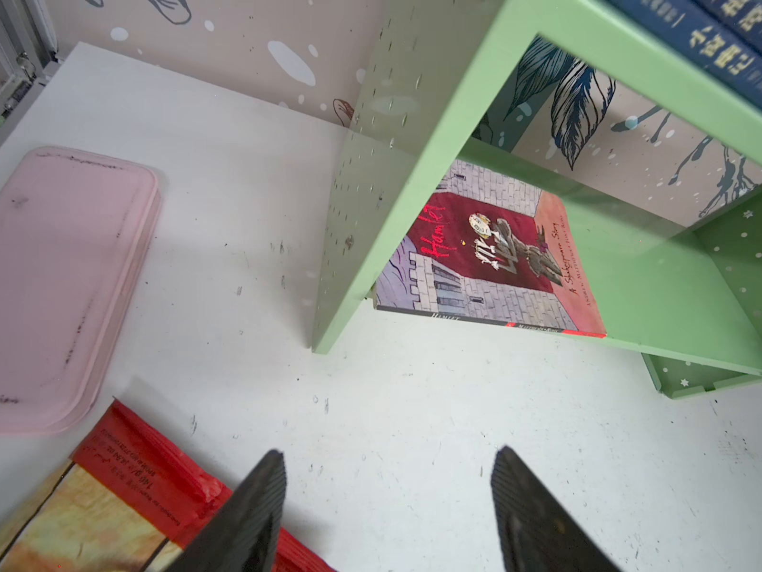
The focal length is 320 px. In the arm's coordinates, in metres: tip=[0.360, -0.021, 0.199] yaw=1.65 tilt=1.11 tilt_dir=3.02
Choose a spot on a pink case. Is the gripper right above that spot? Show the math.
Pink case: pixel (35, 287)
Going straight down, the gripper lands at: (290, 494)
Gap right in the picture ≈ -0.187 m
Gap up in the picture ≈ 0.103 m
Picture right, in the arm's axes = (cos(yaw), sin(yaw)) = (cos(1.65), sin(1.65)) = (-0.079, 0.997)
Picture up, in the arm's axes = (-sin(yaw), cos(yaw)) = (-0.997, -0.079)
Move = gap right · picture right + gap up · picture up = -0.187 · (-0.079, 0.997) + 0.103 · (-0.997, -0.079) = (-0.088, -0.195) m
Goal = tip + move = (0.360, -0.021) + (-0.088, -0.195) = (0.272, -0.216) m
Length of the move = √((-0.088)² + (-0.195)²) = 0.214 m
Lined up (within 0.02 m)? 0.214 ≥ 0.02, so no
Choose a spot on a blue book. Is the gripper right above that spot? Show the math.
Blue book: pixel (674, 20)
Going straight down, the gripper lands at: (290, 494)
Gap right in the picture ≈ 0.051 m
Gap up in the picture ≈ 0.099 m
Picture right, in the arm's axes = (cos(yaw), sin(yaw)) = (cos(1.65), sin(1.65)) = (-0.079, 0.997)
Picture up, in the arm's axes = (-sin(yaw), cos(yaw)) = (-0.997, -0.079)
Move = gap right · picture right + gap up · picture up = 0.051 · (-0.079, 0.997) + 0.099 · (-0.997, -0.079) = (-0.103, 0.043) m
Goal = tip + move = (0.360, -0.021) + (-0.103, 0.043) = (0.257, 0.022) m
Length of the move = √((-0.103)² + 0.043²) = 0.112 m
Lined up (within 0.02 m)? 0.112 ≥ 0.02, so no
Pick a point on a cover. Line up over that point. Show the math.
Cover: pixel (486, 260)
Going straight down, the gripper lands at: (290, 494)
Gap right in the picture ≈ 0.100 m
Gap up in the picture ≈ 0.134 m
Picture right, in the arm's axes = (cos(yaw), sin(yaw)) = (cos(1.65), sin(1.65)) = (-0.079, 0.997)
Picture up, in the arm's axes = (-sin(yaw), cos(yaw)) = (-0.997, -0.079)
Move = gap right · picture right + gap up · picture up = 0.100 · (-0.079, 0.997) + 0.134 · (-0.997, -0.079) = (-0.141, 0.089) m
Goal = tip + move = (0.360, -0.021) + (-0.141, 0.089) = (0.219, 0.068) m
Length of the move = √((-0.141)² + 0.089²) = 0.167 m
Lined up before moving (within 0.02 m)? 0.167 ≥ 0.02, so no
